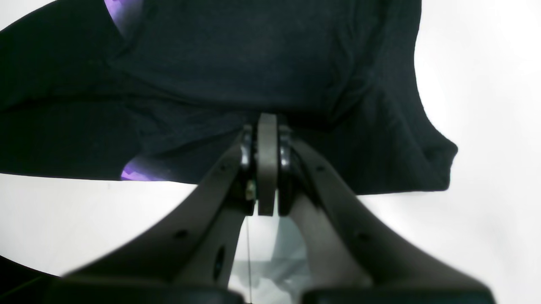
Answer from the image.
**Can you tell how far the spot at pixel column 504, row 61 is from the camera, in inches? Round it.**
That's 6 in.

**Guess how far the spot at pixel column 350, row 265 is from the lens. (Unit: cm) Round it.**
5 cm or so.

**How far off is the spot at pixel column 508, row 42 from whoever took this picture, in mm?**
154 mm from the camera.

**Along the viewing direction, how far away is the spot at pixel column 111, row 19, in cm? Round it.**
I'd estimate 19 cm.

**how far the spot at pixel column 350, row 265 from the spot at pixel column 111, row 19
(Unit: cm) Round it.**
Looks like 25 cm.

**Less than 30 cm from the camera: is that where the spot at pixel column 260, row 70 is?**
yep

